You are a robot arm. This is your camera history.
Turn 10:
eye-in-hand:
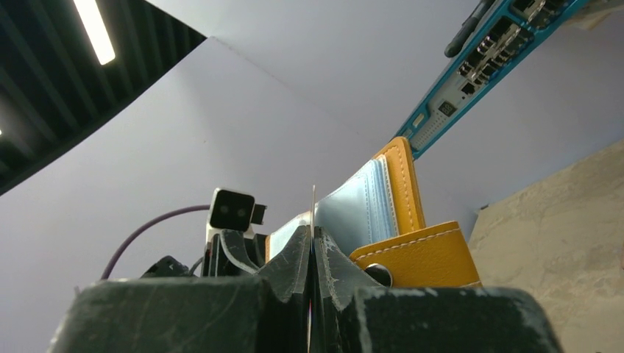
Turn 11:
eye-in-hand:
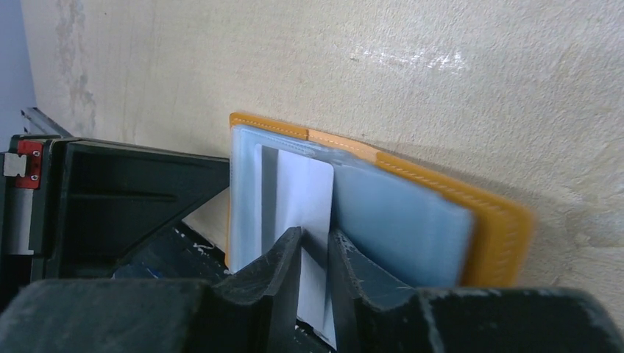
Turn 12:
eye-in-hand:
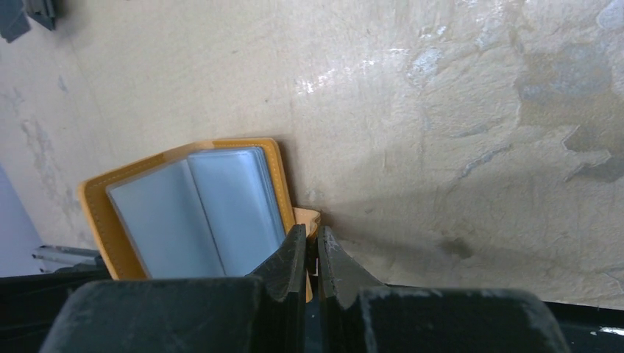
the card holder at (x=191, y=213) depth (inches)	7.3
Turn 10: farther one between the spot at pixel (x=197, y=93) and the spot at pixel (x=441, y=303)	spot at pixel (x=197, y=93)
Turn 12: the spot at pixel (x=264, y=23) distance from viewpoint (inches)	6.1
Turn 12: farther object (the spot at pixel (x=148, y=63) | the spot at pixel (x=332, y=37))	spot at pixel (x=148, y=63)
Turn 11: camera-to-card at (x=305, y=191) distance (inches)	5.7
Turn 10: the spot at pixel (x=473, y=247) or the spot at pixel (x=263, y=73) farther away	spot at pixel (x=263, y=73)
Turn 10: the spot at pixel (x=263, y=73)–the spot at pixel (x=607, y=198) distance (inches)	31.6
